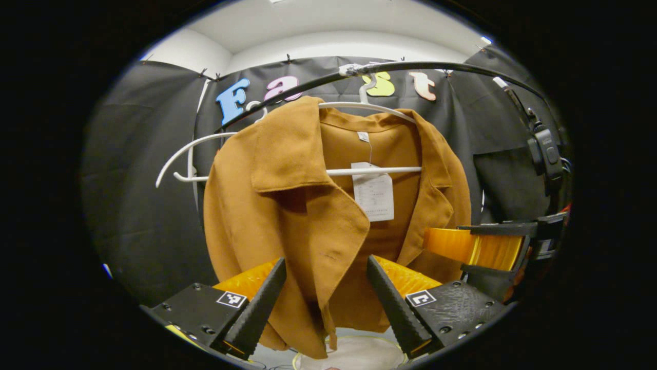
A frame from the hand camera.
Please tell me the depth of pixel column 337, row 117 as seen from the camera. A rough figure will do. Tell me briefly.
Along the camera's viewing axis, pixel column 337, row 117 is 19cm out.
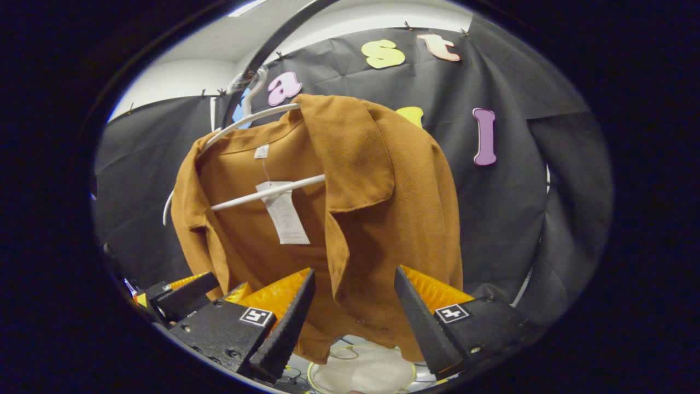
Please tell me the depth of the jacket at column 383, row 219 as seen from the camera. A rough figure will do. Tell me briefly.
Along the camera's viewing axis, the jacket at column 383, row 219 is 14cm out.
